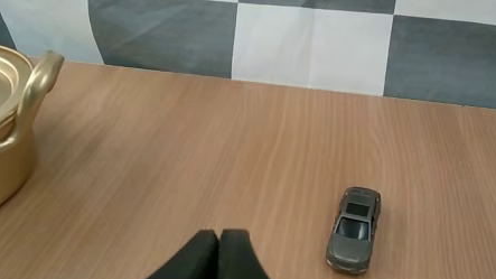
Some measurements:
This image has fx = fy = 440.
Q: What does the small grey toy car at (355, 221) measure across?
A: 2.5 cm
B: 4.5 cm
A: A
Q: What is the distance between the camera and the small grey toy car at (355, 221)?
A: 18.4 cm
B: 26.8 cm
A: B
